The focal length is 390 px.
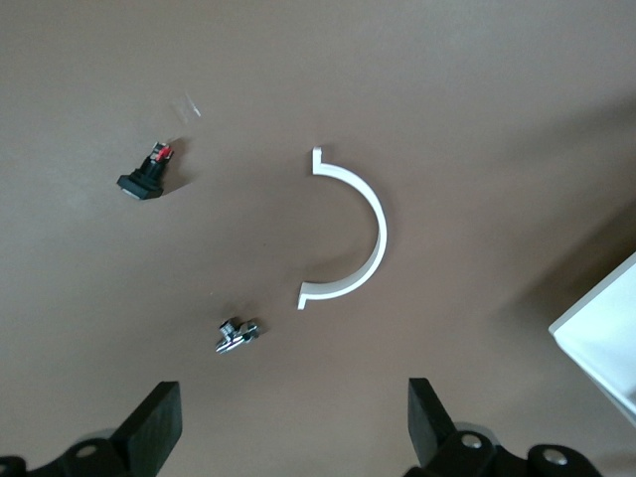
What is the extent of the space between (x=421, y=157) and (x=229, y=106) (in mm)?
214

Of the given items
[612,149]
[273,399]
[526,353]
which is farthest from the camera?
[273,399]

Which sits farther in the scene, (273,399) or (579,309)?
(273,399)

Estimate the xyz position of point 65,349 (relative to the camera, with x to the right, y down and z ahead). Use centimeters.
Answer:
(-36.0, 15.0, 53.6)

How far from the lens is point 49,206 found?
0.459m

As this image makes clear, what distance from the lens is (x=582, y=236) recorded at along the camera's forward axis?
17.34 inches

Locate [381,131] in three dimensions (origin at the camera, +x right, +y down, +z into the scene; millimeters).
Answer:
(64, -119, 410)

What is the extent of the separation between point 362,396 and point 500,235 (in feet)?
0.943

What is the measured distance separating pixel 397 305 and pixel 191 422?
359 millimetres

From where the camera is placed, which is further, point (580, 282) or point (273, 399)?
point (273, 399)

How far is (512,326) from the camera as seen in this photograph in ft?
1.602

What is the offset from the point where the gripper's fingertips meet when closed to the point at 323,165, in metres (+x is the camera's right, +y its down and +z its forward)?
(0.013, -0.145, 0.249)

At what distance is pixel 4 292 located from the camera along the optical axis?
506 mm

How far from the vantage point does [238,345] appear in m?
0.509

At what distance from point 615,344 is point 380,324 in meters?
0.283

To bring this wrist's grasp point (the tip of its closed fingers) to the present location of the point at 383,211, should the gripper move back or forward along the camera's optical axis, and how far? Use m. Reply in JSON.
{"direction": "forward", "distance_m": 0.277}

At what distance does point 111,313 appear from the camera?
51.1 cm

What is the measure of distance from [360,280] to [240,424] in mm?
306

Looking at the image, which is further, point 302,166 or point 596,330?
point 596,330

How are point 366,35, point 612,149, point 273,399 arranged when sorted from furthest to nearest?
point 273,399 → point 612,149 → point 366,35

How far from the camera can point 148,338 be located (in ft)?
1.715

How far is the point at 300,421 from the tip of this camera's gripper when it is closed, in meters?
0.449

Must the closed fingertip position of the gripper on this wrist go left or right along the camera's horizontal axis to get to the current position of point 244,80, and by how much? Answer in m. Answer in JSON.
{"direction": "left", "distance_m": 0.069}

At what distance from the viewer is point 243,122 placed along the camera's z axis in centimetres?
41.4

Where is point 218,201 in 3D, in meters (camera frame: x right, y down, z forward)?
(-0.120, -0.048, 0.447)

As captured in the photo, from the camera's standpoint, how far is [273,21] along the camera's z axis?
0.377 meters

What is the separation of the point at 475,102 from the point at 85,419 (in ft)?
2.265
